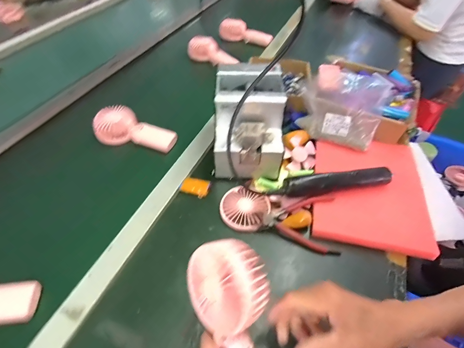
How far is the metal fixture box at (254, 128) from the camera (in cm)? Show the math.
Edges: (251, 63), (248, 179)
Real size ≈ 22.2 cm
Size in pixels = √((251 − 248)² + (179 − 63)²) = 116 px
Focal length ≈ 270 px
Depth = focal length × real size ÷ size in pixels = 270 × 22.2 ÷ 116 = 51.7 cm
